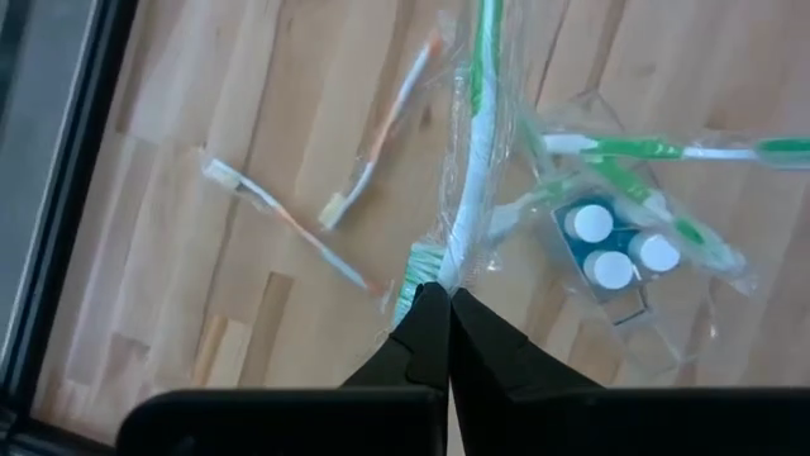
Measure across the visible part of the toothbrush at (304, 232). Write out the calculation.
True size ≈ 19.2 cm
Edge pixels: (208, 163), (385, 291)
Size in the image = √((385 - 208)² + (291 - 163)²) = 218 px
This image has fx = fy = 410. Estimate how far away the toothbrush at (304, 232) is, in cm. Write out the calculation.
Depth = focal length × true size / size in the image = 410 × 19.2 / 218 = 36.1 cm
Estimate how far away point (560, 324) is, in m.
0.339
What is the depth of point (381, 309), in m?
0.350
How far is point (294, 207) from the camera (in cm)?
35.3
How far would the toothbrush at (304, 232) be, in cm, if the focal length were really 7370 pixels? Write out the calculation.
Depth = focal length × true size / size in the image = 7370 × 19.2 / 218 = 649.1 cm
